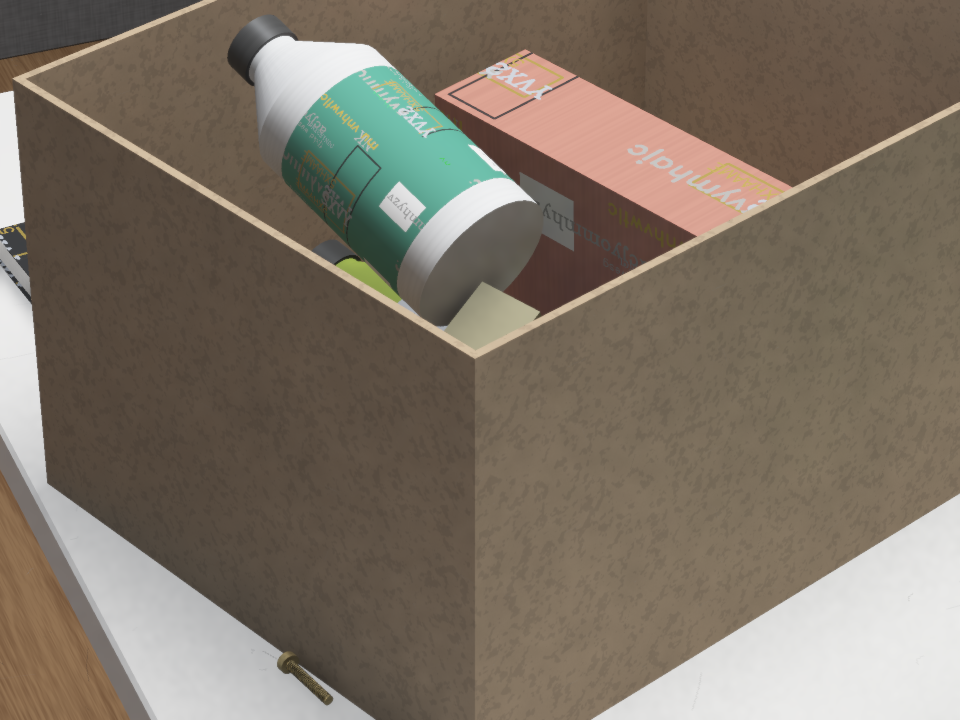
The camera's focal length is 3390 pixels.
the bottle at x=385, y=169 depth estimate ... 1.43 m
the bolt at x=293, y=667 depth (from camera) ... 1.49 m
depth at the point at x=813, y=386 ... 1.48 m
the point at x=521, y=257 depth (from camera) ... 1.46 m
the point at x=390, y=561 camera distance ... 1.41 m
